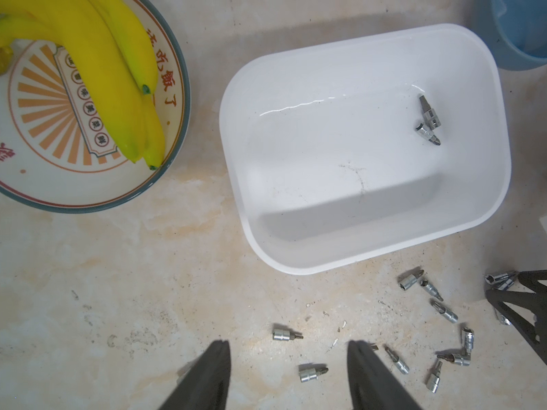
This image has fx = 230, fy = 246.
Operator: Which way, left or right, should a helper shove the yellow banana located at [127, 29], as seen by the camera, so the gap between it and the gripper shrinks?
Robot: Right.
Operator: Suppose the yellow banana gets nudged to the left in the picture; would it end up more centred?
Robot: No.
